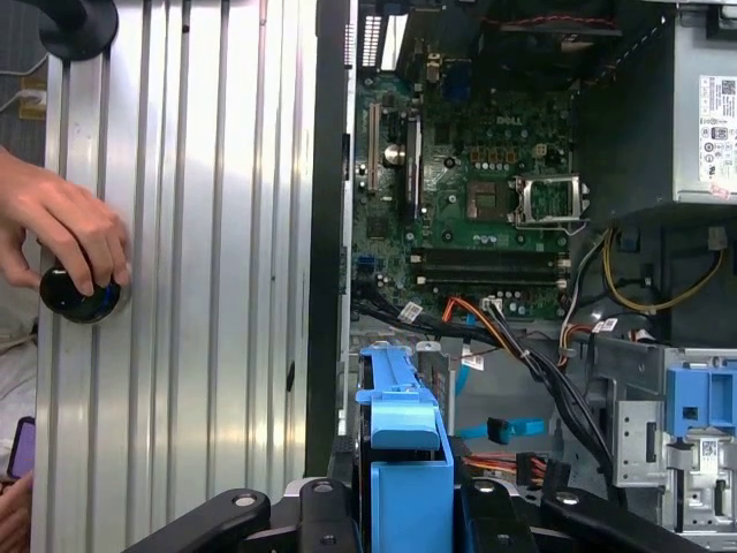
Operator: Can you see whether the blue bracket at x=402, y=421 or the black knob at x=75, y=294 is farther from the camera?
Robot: the black knob
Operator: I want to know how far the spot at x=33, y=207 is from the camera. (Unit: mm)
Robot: approx. 391 millimetres
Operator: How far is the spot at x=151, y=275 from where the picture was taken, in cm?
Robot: approx. 46.6 centimetres
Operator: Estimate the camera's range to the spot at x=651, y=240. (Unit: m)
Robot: approx. 0.477 metres
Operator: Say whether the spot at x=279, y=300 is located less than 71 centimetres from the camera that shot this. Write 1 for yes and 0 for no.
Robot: 1
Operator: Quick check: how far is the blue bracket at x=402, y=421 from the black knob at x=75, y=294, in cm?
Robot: approx. 39.9 centimetres
